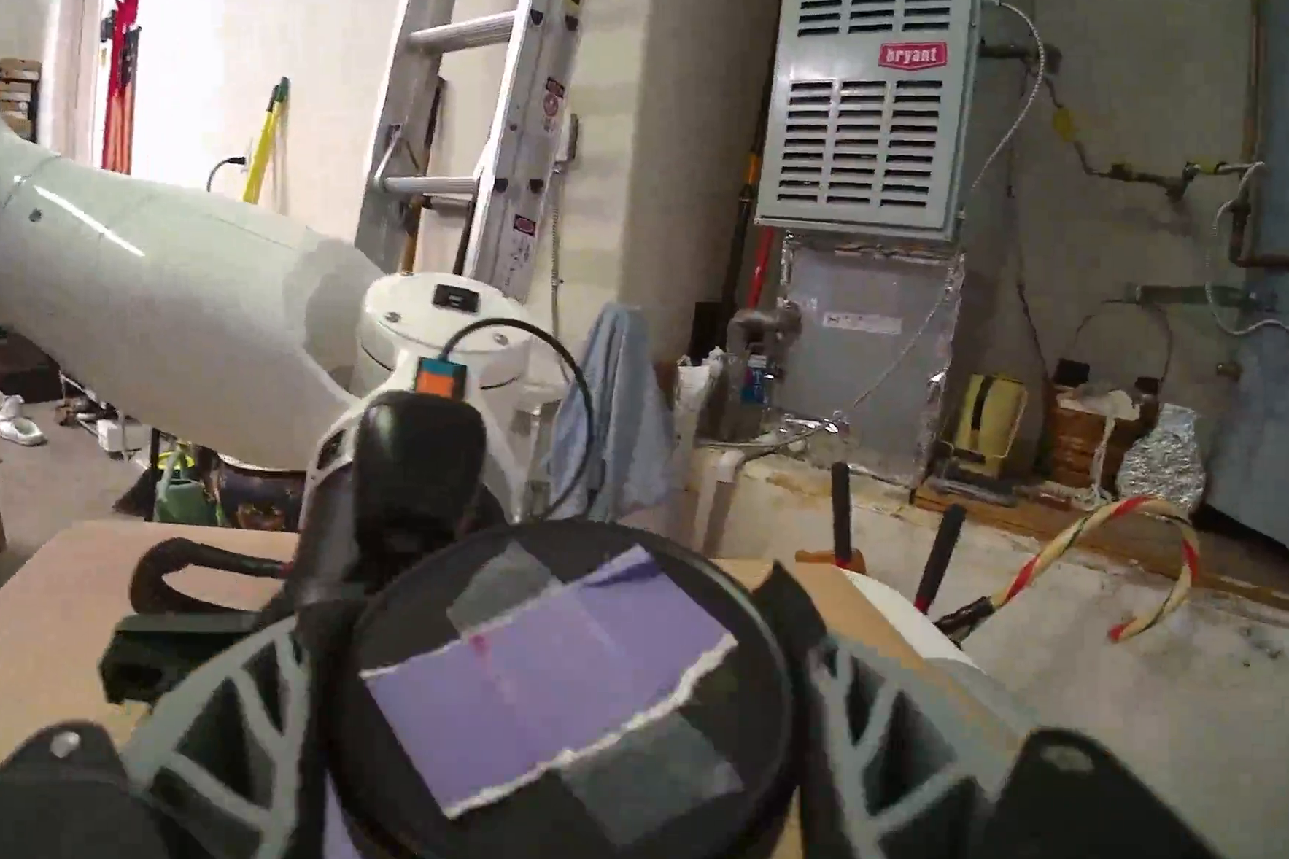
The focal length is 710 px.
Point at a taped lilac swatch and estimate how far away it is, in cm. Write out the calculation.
Location: (505, 705)
Endpoints: (404, 750), (703, 609)
Size in the image = sqrt((703 - 404)^2 + (750 - 609)^2) = 331 px
Real size: about 4.7 cm
Depth = focal length * real size / size in the image = 710 * 4.7 / 331 = 10.1 cm
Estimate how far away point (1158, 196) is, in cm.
141.8
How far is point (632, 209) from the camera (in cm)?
147.5
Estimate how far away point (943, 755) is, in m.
0.076
